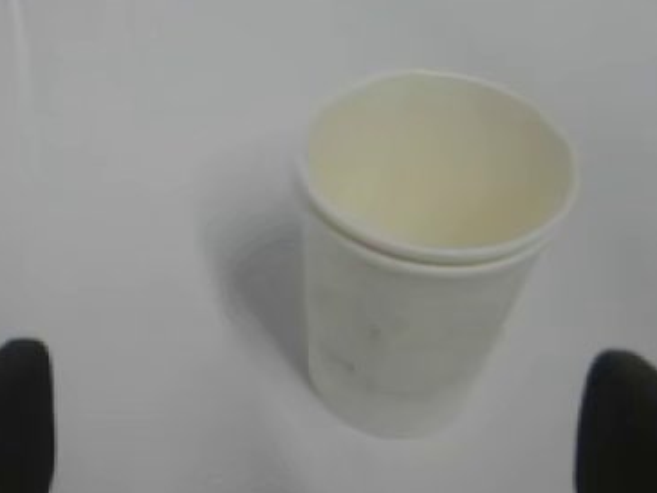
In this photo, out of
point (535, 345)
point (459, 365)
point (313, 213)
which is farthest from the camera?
point (535, 345)

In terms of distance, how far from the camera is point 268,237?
31.3 cm

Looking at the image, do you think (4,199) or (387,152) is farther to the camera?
(4,199)

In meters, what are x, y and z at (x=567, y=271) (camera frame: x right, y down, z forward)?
(0.083, 0.008, 0.314)

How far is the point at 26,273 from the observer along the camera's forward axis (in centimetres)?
29.2

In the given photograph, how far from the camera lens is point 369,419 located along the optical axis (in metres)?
0.258

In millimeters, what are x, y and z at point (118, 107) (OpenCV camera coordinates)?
(-86, -57, 358)

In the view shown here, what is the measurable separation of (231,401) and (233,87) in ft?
0.521

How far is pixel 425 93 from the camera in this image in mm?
245

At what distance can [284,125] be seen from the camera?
35.9cm

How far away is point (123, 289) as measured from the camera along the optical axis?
290 mm

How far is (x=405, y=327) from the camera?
0.220 m

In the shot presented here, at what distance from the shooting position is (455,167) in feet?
0.822

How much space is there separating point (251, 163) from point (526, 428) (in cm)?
14.1

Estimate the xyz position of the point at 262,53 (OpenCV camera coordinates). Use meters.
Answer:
(-0.030, -0.087, 0.395)

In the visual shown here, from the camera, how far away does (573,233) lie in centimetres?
32.8

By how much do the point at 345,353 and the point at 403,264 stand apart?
4.6 cm

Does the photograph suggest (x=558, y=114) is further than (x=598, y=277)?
Yes

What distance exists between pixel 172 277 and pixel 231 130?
8.1 cm

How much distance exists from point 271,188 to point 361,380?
107mm

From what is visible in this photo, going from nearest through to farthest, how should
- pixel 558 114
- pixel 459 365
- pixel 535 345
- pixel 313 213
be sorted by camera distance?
1. pixel 313 213
2. pixel 459 365
3. pixel 535 345
4. pixel 558 114

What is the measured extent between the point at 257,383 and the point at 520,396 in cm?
7.9

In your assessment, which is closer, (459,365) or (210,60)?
(459,365)
